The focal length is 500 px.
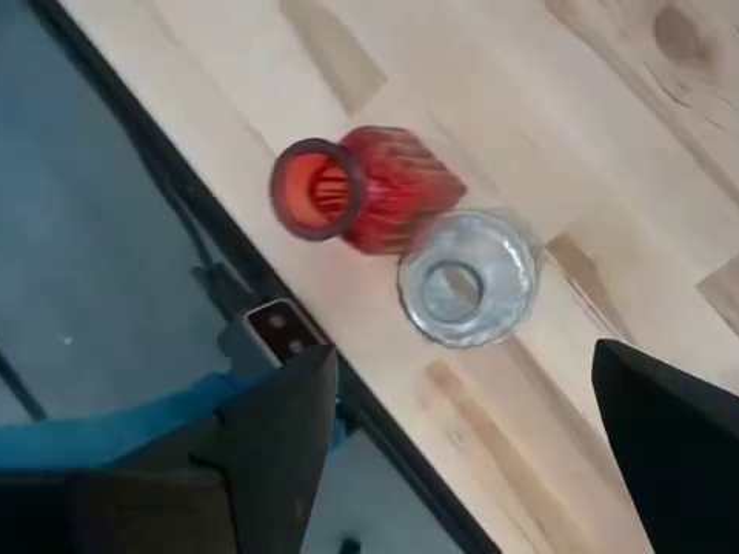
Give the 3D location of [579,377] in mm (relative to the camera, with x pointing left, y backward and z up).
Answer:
(-116, -266, -56)

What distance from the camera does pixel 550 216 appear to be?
25.8 cm

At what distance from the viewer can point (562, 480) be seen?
10.96 inches

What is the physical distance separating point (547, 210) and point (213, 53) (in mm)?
224

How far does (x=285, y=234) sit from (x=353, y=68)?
0.107 m

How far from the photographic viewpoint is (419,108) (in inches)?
10.83

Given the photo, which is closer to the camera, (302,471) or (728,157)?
(302,471)

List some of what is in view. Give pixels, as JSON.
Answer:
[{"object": "small red ribbed glass vase", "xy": [356, 190]}, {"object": "small clear round glass vase", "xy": [470, 277]}]

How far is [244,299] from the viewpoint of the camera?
30.2 cm

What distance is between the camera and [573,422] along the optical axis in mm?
271

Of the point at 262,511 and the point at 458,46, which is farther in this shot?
the point at 458,46

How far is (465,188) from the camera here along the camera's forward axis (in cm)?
27.2

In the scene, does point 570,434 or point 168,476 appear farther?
point 570,434

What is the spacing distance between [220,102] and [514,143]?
0.185m

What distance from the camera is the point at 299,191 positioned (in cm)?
19.2

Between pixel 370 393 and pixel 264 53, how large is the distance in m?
0.217

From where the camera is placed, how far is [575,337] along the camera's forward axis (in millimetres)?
263

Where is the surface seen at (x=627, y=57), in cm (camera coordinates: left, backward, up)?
(-12.6, -23.2, 10.7)
